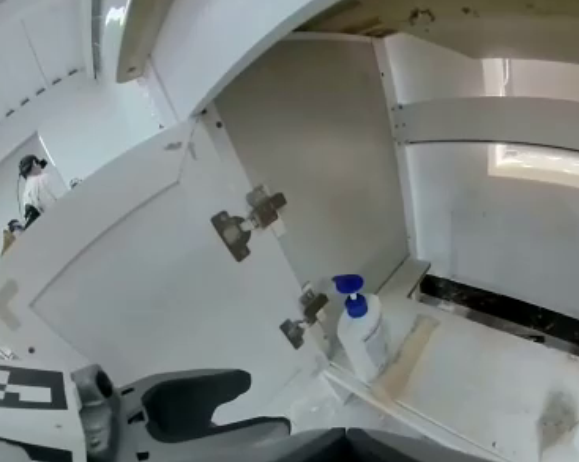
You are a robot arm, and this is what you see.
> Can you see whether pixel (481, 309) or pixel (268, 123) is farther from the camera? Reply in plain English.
Pixel (481, 309) is deeper.
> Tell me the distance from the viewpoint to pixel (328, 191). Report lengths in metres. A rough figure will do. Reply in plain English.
Depth: 0.41 metres.
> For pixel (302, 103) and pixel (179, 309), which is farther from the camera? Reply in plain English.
Pixel (302, 103) is the farther one.
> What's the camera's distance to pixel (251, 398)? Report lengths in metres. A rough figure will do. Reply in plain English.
0.32 metres, roughly.
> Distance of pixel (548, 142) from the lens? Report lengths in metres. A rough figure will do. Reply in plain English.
0.27 metres or so.
